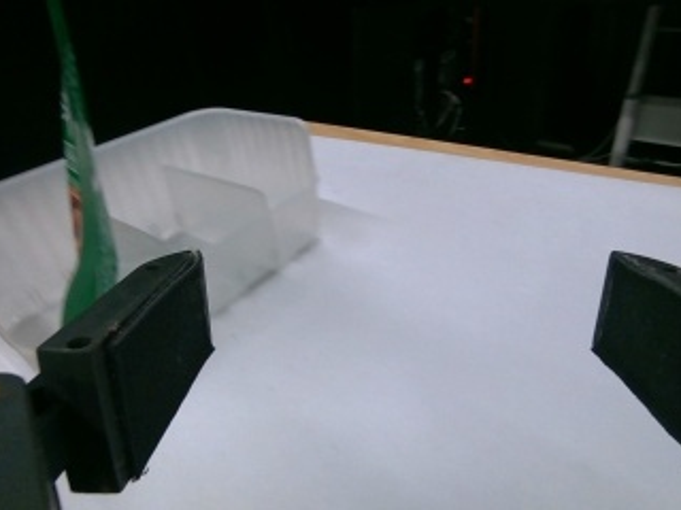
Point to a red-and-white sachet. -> No red-and-white sachet in view, so I can't say.
At which pixel can you see a divided tray, and how far away, in centimeters? -> (220, 202), 35.7 centimeters
Camera-to-spot at pixel (350, 217) range in centimeters? -> 40.6 centimeters
